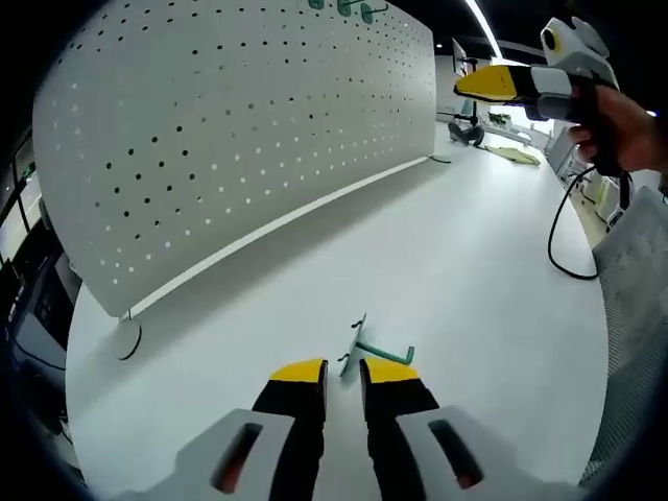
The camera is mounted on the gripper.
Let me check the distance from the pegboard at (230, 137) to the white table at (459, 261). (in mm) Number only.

266

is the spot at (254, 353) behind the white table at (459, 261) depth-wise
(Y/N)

N

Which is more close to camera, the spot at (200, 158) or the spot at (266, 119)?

spot at (200, 158)

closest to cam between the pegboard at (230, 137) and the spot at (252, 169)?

pegboard at (230, 137)

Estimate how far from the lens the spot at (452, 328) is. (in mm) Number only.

145

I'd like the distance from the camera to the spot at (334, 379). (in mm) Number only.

126

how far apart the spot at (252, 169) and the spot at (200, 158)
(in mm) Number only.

62

